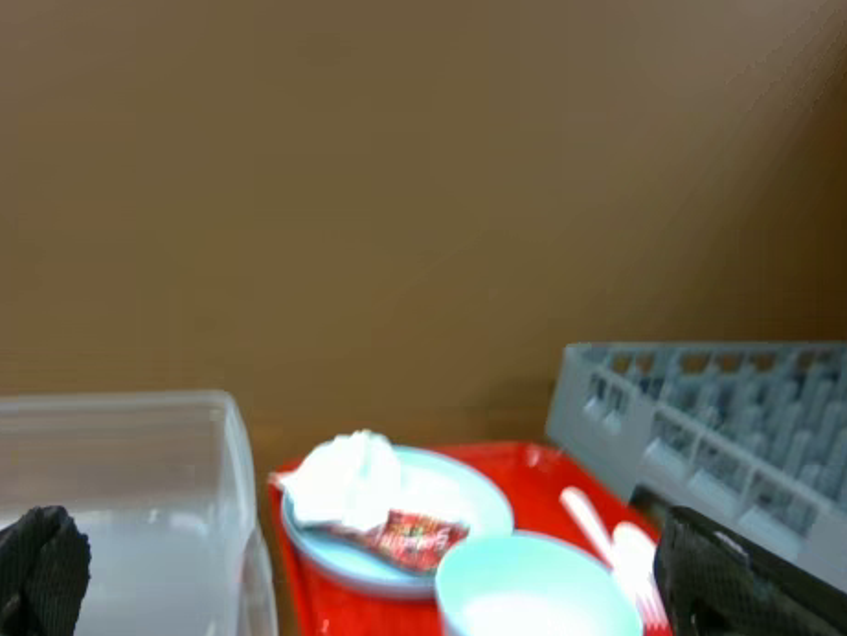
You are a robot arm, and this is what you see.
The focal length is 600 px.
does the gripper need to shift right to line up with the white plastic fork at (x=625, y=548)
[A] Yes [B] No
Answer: [A]
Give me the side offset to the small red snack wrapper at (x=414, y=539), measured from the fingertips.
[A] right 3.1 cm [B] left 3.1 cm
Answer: [A]
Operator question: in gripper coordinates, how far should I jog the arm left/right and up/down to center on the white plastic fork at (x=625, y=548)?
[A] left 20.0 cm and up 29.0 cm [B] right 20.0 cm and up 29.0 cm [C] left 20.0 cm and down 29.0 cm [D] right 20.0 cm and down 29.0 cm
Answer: [D]
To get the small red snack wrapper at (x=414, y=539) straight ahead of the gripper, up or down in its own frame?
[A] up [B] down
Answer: [B]
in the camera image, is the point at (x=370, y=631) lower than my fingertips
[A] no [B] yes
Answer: [B]
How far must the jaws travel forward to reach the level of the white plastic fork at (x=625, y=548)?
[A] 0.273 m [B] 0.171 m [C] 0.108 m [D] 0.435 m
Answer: [A]
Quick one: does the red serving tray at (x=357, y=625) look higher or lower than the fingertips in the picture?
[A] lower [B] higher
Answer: [A]
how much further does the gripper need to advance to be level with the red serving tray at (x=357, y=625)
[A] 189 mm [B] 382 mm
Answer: [A]
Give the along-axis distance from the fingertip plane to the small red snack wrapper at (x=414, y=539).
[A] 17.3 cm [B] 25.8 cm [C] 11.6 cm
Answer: [B]
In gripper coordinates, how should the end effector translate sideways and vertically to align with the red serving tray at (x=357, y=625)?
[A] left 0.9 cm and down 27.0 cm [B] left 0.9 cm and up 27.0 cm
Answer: [A]
